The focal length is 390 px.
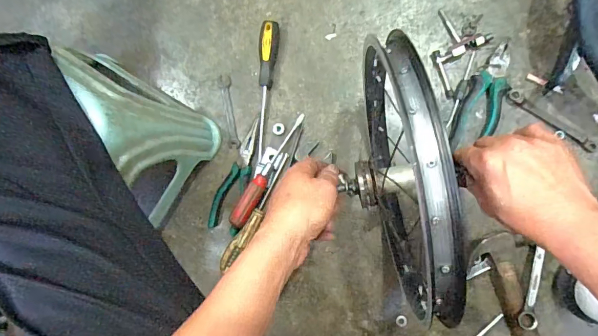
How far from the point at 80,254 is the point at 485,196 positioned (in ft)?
1.223

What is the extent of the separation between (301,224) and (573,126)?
46.1 centimetres

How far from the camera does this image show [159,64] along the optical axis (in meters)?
0.646

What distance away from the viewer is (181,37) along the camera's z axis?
64.6 cm

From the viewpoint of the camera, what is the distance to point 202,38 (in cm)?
64.2

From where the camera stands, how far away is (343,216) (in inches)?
23.33

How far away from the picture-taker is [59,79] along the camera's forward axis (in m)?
0.425

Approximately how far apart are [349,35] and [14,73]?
0.440m

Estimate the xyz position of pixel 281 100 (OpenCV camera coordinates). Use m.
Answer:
(-0.028, -0.108, 0.619)

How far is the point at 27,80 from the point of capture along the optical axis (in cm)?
40.8

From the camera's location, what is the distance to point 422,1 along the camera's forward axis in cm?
60.3

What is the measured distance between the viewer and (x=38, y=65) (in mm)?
419

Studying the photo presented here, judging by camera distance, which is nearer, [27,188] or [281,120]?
[27,188]

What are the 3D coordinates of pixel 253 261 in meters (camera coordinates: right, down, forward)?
(-0.037, 0.077, 0.322)

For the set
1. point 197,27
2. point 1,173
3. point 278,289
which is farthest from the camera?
point 197,27

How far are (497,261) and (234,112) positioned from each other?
451 mm

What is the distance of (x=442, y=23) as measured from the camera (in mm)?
595

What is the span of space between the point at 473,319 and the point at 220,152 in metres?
0.458

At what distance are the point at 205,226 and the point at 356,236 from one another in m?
0.240

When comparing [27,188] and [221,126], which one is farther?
[221,126]

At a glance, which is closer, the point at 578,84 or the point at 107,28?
the point at 578,84

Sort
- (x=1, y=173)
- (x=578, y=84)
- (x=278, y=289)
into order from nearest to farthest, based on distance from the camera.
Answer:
(x=278, y=289), (x=1, y=173), (x=578, y=84)

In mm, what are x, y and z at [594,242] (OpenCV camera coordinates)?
(218, 54, 286)
